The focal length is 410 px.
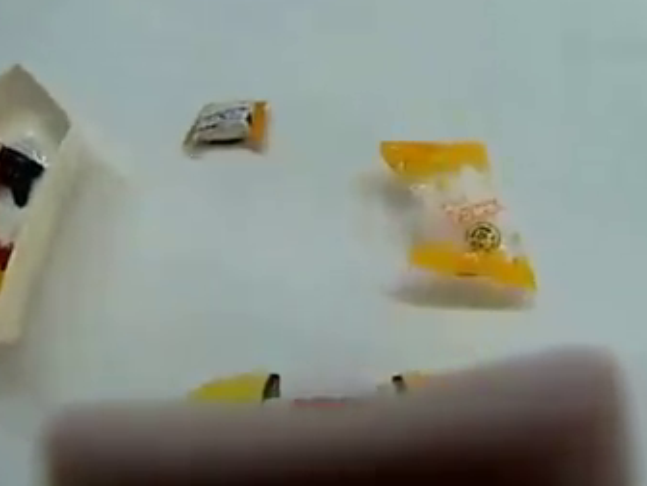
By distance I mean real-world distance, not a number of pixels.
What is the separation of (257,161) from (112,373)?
0.375ft

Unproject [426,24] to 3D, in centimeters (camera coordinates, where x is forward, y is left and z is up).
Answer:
(21.8, -6.3, 13.2)

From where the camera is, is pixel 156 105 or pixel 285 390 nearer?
pixel 285 390

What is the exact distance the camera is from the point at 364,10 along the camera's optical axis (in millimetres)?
228

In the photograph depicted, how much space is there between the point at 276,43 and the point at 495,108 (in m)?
0.133

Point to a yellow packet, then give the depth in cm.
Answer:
(461,220), 14.4 cm

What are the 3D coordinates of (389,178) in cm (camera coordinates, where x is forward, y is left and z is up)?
(17.3, -2.9, 2.8)

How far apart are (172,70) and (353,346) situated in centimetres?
19.1

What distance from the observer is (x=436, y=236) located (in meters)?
0.143

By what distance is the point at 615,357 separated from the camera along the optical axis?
127 millimetres

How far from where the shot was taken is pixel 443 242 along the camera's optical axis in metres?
0.141

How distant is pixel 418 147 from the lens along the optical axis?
0.520 feet

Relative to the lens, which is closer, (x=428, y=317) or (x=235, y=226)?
(x=428, y=317)

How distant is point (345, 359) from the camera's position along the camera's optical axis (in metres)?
0.142

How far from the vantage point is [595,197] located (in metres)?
0.157

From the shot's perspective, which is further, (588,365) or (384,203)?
(384,203)

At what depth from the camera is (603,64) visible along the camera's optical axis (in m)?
0.192

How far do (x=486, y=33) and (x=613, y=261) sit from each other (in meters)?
0.154

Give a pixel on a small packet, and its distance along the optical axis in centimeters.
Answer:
(228, 126), 18.4 centimeters
